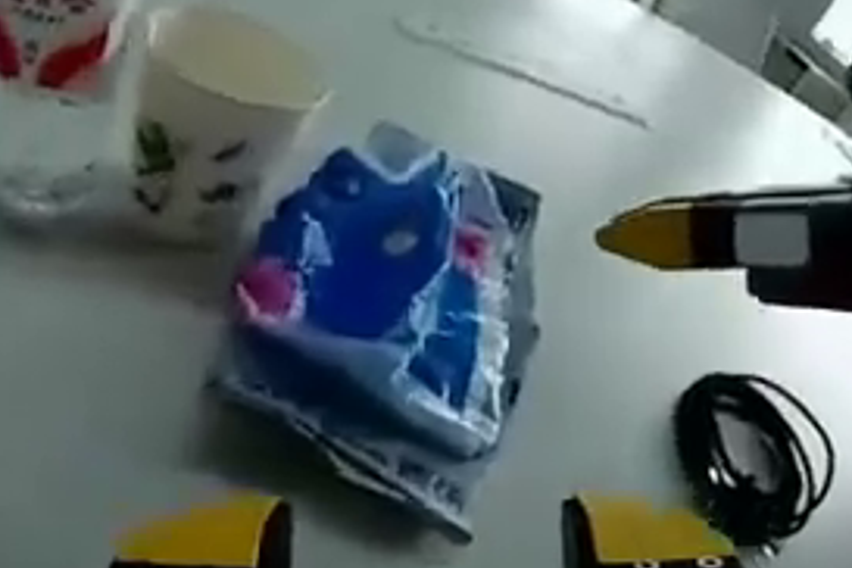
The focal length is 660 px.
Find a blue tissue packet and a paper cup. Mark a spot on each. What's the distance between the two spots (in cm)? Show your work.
Blue tissue packet: pixel (385, 332), depth: about 22.8 cm
Paper cup: pixel (238, 142), depth: about 22.3 cm
Gap across the image: about 8.4 cm
Depth gap = 22.8 - 22.3 = 0.5 cm
Total distance = sqrt(gap across the image^2 + depth gap^2) = sqrt(8.4^2 + 0.5^2) = 8.4 cm
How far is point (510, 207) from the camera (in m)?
0.36
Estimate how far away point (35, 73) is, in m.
0.19
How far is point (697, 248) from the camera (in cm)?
25.5
